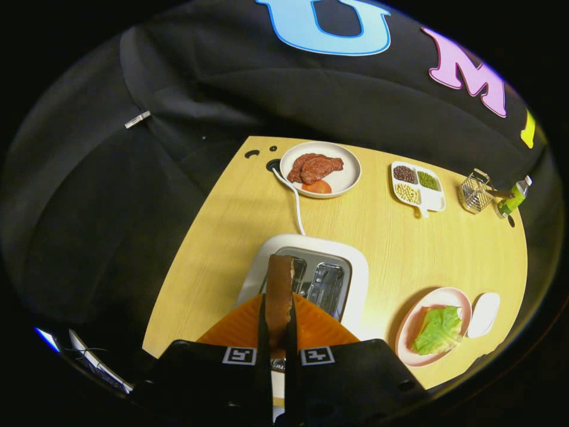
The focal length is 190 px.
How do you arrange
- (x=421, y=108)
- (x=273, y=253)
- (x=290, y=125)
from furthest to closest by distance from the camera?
(x=290, y=125) > (x=421, y=108) > (x=273, y=253)

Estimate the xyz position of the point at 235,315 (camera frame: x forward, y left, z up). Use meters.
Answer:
(0.103, 0.031, -0.073)

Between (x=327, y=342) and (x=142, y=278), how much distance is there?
0.794 m

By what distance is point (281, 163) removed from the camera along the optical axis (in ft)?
1.554

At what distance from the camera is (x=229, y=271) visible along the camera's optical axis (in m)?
0.356

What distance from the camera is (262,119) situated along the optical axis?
22.92 inches

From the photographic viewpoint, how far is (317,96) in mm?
448

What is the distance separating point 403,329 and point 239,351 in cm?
33.2

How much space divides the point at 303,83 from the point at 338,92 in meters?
0.100

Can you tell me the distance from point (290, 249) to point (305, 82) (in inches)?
19.87

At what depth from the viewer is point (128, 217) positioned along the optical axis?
0.529 meters

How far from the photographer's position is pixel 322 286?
170 millimetres

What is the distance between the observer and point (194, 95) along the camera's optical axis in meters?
0.494

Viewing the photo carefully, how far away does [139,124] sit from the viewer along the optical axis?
1.629 ft

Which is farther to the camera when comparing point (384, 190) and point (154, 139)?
point (154, 139)

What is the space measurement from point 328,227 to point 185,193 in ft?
2.127

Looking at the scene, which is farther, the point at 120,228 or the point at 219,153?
the point at 219,153

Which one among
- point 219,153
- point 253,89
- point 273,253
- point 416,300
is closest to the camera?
point 273,253

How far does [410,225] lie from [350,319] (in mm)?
327

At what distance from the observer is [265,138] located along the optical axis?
2.010ft

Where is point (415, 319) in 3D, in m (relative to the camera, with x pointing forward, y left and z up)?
(0.244, -0.243, -0.220)

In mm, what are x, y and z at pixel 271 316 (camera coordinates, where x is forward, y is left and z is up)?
(100, 7, -70)

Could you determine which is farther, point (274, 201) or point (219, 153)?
point (219, 153)
